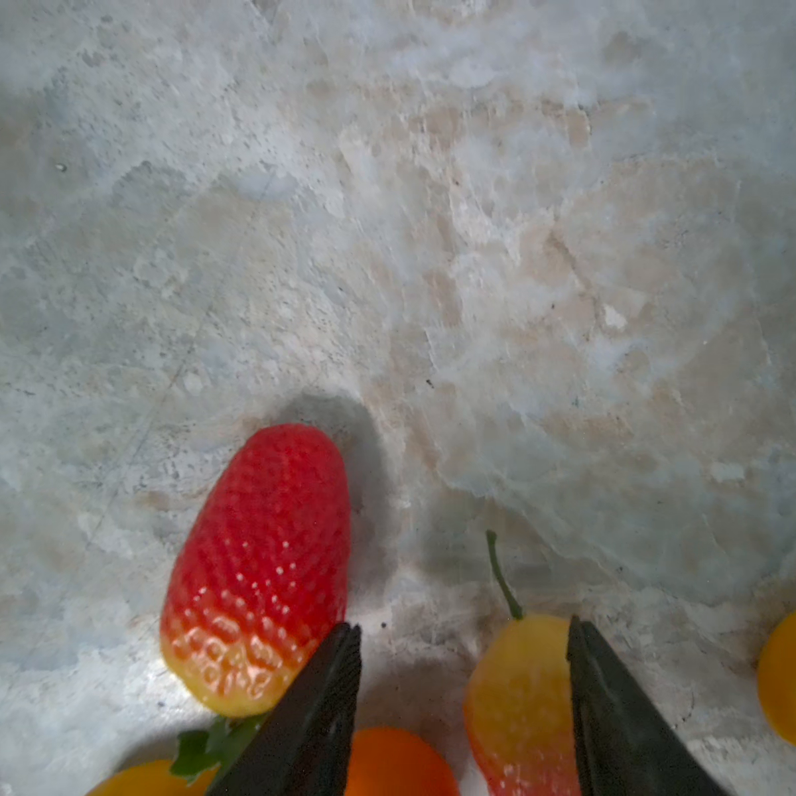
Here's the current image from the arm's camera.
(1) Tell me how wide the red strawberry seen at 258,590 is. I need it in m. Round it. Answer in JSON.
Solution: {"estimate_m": 0.04}
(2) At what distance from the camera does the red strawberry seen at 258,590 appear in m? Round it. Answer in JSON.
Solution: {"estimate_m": 0.09}
